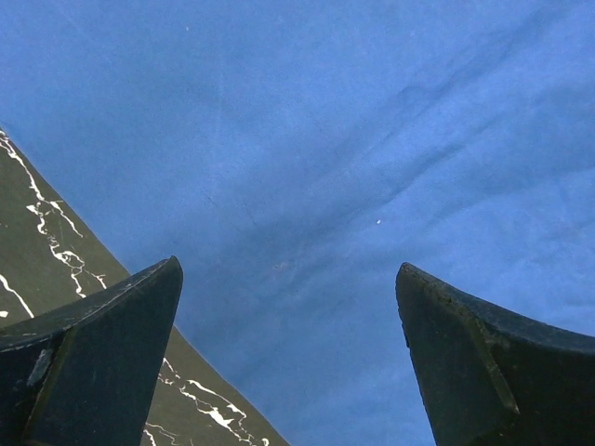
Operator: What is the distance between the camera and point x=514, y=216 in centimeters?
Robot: 18.5
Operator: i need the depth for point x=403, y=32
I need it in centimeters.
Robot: 16.6
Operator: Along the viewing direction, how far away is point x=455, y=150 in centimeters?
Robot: 17.8
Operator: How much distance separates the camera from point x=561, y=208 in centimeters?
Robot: 18.3
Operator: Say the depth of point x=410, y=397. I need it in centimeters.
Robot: 21.5
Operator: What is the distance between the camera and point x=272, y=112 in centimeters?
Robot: 17.8
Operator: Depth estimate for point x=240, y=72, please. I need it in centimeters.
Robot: 17.4
